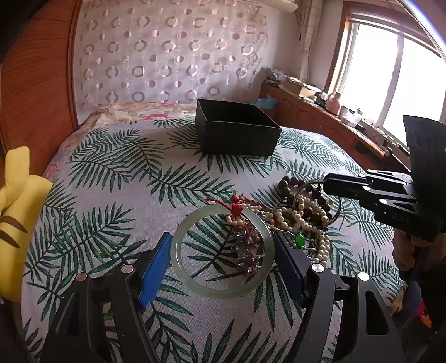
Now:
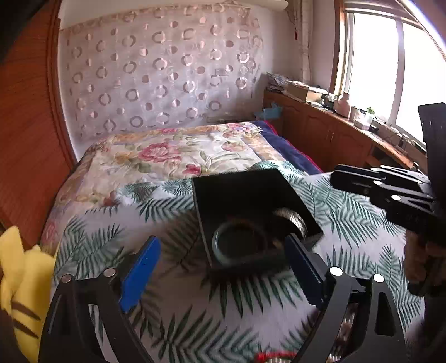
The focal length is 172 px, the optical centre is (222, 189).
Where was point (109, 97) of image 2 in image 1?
[116, 70]
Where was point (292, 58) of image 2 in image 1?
[293, 57]
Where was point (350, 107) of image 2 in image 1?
[340, 106]
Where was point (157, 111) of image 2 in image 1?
[159, 89]
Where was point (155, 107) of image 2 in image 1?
[158, 85]
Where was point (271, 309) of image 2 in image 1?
[244, 174]
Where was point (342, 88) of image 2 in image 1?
[335, 90]
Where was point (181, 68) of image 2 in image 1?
[188, 52]
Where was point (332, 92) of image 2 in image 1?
[326, 92]
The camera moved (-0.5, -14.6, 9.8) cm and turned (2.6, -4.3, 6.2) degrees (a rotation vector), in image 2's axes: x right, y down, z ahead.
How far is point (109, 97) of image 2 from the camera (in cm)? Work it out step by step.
Match in image 1: (116, 70)
Lens distortion: too large to triangulate
Depth by eye ≈ 135.2 cm
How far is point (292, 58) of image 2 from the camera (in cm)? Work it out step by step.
Match in image 1: (293, 57)
Lens distortion: too large to triangulate
Depth by eye ≈ 158.9 cm
